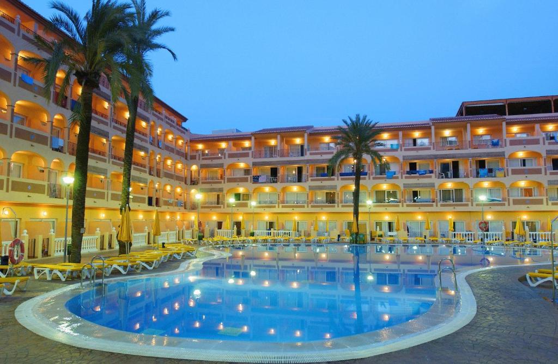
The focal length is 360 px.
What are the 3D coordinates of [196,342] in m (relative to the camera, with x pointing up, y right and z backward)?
(-2.90, -1.48, -6.57)

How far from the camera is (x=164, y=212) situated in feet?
133

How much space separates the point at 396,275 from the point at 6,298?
1347 centimetres

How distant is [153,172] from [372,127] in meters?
22.7

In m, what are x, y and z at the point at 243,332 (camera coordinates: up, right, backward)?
(-3.29, -0.78, -8.02)

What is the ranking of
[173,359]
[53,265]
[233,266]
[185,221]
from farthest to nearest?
[185,221]
[233,266]
[53,265]
[173,359]

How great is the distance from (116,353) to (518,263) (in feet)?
65.7

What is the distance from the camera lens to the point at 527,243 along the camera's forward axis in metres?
30.8

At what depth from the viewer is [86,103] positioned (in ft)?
53.2

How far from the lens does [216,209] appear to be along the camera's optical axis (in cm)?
4453

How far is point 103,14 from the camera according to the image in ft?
53.7

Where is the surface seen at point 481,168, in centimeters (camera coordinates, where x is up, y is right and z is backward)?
(140, 2162, -3894)

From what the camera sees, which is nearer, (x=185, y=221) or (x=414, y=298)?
(x=414, y=298)

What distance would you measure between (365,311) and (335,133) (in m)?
34.8

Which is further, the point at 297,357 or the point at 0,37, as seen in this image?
the point at 0,37

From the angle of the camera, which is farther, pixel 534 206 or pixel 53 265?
pixel 534 206

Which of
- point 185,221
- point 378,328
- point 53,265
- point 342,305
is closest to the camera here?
point 378,328

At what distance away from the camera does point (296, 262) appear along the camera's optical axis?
19281 millimetres

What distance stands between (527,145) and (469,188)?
6.97 m

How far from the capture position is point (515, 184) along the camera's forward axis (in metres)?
38.3

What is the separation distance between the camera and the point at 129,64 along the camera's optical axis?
55.5 feet

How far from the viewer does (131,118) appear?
21594mm

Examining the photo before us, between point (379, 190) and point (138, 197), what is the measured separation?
26095 mm
